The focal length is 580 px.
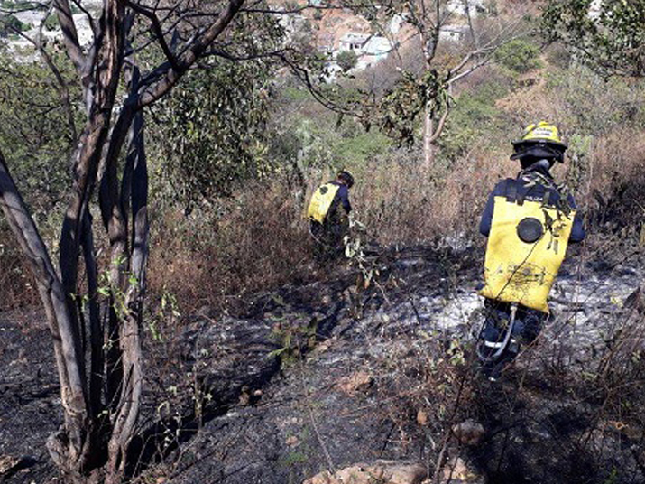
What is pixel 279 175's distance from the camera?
24.7ft

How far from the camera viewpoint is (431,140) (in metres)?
9.62

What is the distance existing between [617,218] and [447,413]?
4.77 m

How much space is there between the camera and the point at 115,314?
291cm

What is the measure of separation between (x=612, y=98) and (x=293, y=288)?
9.82m

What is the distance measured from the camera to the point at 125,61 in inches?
120

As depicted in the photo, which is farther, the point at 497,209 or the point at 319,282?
the point at 319,282

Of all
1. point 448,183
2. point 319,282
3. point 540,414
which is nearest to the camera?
point 540,414

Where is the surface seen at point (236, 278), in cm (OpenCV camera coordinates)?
(-85, 36, 582)

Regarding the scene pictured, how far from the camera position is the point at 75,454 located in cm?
274

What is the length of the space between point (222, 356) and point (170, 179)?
208cm

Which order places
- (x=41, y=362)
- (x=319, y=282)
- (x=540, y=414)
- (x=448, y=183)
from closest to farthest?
(x=540, y=414) → (x=41, y=362) → (x=319, y=282) → (x=448, y=183)

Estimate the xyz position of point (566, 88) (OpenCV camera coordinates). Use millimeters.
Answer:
(5911, -3701, 13548)

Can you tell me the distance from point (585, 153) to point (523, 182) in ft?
15.2

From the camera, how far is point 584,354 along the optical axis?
3881 millimetres

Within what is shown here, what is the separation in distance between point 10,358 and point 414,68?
12.3 metres

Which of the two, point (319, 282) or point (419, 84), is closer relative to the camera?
point (419, 84)

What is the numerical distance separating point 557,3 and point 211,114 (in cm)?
412

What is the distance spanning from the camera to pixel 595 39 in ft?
17.5

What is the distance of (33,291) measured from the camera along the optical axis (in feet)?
18.6

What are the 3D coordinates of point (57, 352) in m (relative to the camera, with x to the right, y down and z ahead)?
(-1.13, 0.47, 2.56)

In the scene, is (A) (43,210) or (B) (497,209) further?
(A) (43,210)

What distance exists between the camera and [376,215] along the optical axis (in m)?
7.05
